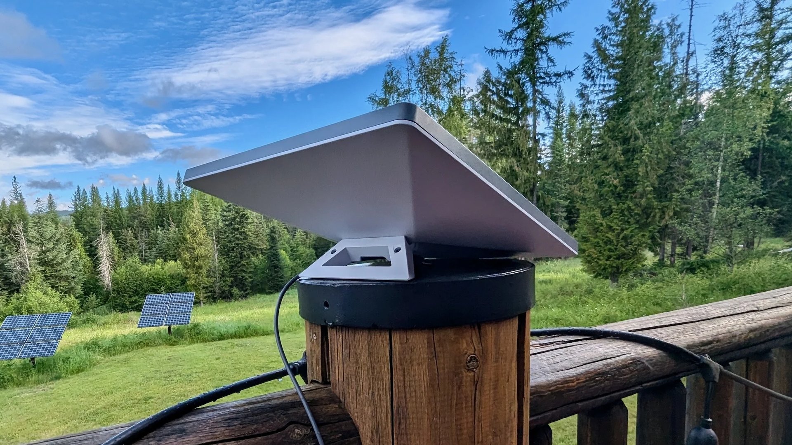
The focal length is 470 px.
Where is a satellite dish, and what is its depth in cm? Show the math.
Position in the image: (384, 188)
Opposite edges: (188, 169), (574, 242)
Span in pixels = √((574 − 188)² + (242 − 169)²) = 393 px
Physical span ≈ 36.2 cm
Depth = focal length × physical span / span in pixels = 470 × 36.2 / 393 = 43.3 cm
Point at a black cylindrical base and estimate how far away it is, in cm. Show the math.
Position in the image: (423, 296)
Opposite edges: (299, 308), (532, 286)
Span in pixels = √((532 − 299)² + (308 − 286)²) = 234 px
Physical span ≈ 21.9 cm
Depth = focal length × physical span / span in pixels = 470 × 21.9 / 234 = 44.0 cm
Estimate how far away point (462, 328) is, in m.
0.445
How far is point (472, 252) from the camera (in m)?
0.550
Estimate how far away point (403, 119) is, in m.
0.356
